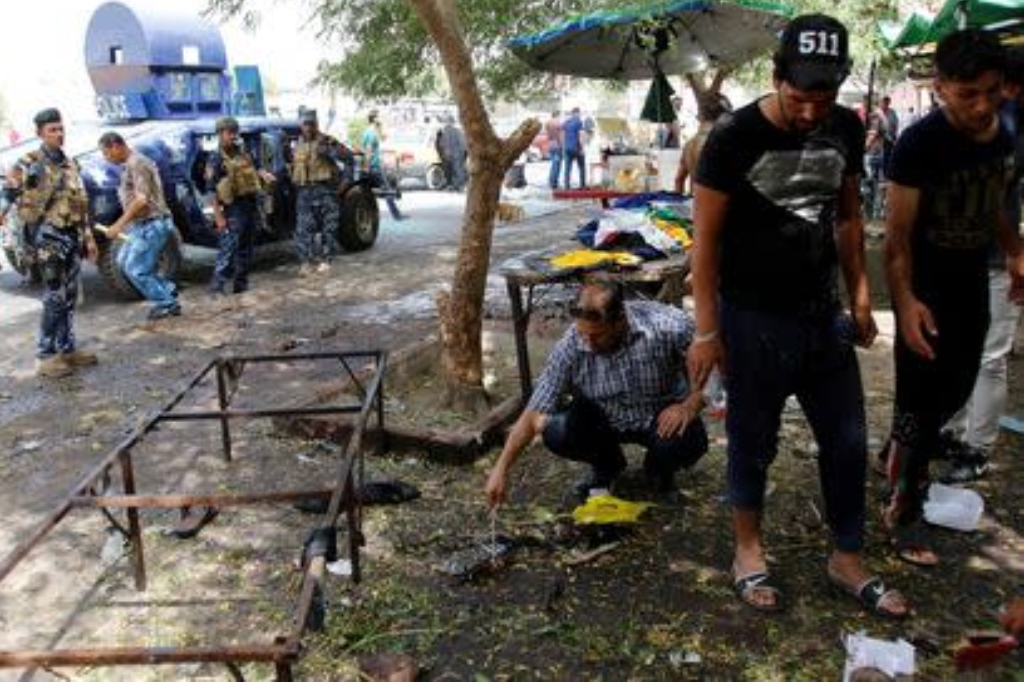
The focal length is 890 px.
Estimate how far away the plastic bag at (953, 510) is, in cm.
347.5
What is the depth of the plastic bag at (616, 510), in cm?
358.2
